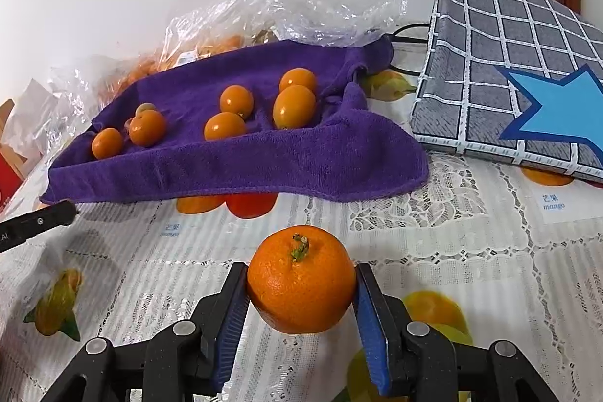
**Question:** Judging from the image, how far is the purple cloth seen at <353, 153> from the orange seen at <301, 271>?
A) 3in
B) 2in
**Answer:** A) 3in

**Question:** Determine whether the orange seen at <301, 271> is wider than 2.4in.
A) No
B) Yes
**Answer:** A) No

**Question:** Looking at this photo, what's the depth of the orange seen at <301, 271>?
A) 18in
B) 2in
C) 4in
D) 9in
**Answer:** C) 4in

